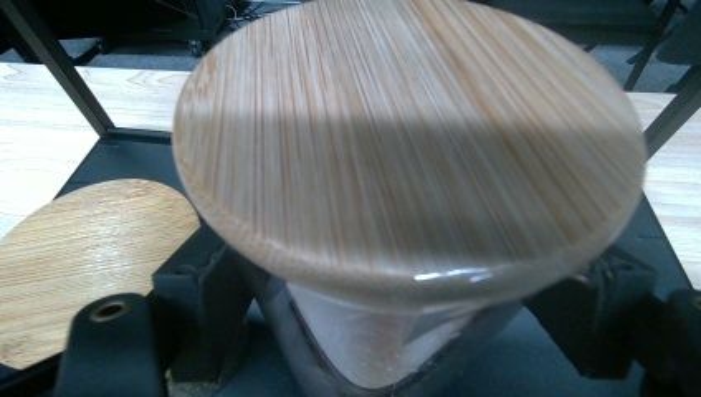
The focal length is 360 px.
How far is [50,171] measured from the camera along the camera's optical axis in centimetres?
25.4

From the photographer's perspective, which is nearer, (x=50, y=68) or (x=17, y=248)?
(x=17, y=248)

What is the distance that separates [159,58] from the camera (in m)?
1.674

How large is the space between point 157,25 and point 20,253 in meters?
1.899

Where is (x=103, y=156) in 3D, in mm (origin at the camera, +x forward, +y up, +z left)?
(248, 29, 171)

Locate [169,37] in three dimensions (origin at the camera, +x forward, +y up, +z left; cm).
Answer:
(163.5, 73.7, 82.6)

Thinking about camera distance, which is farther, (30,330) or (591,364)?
(30,330)

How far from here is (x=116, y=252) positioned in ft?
0.352

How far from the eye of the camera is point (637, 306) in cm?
6.9

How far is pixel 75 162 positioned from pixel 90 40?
6.038ft

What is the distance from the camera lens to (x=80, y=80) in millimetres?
235

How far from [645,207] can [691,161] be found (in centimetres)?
7.7

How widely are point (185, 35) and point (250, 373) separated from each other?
184.9 cm

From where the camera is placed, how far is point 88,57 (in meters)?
1.641

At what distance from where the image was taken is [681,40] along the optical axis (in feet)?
3.800

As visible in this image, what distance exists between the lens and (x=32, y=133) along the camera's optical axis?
0.277m

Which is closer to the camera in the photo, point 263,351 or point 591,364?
point 591,364
